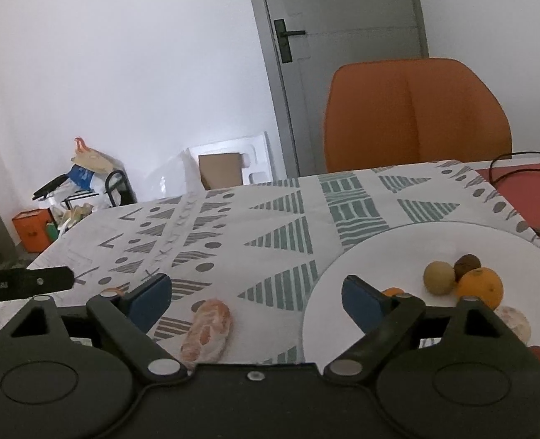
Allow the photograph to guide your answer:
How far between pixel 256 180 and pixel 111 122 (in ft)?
3.170

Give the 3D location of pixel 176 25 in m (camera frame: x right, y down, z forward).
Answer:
(-0.490, -1.033, 1.368)

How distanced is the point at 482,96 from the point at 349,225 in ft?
1.824

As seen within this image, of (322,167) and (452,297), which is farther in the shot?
(322,167)

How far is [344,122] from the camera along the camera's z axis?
2.033ft

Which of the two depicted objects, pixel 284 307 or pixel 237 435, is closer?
pixel 237 435

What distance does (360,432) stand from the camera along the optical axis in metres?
0.041

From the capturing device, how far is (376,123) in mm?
635

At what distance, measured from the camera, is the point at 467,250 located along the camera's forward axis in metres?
0.222

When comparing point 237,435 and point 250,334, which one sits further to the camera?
point 250,334

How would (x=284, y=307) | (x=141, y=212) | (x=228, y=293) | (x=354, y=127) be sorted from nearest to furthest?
(x=284, y=307), (x=228, y=293), (x=141, y=212), (x=354, y=127)

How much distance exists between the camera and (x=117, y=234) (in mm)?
432

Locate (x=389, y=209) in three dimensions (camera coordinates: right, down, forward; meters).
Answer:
(0.141, -0.011, 0.347)

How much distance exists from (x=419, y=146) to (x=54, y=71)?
82.12 inches

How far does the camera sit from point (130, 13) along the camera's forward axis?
1.331 m

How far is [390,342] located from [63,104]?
7.204ft

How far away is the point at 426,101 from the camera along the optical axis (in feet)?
2.074

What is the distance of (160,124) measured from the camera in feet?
5.406

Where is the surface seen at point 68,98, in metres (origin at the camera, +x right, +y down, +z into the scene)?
(-1.294, -0.766, 1.579)

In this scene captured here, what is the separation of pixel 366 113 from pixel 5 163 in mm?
2676

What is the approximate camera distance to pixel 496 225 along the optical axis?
263 mm

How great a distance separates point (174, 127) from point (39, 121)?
107.8 cm

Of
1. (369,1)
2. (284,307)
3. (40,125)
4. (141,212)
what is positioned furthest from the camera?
(40,125)
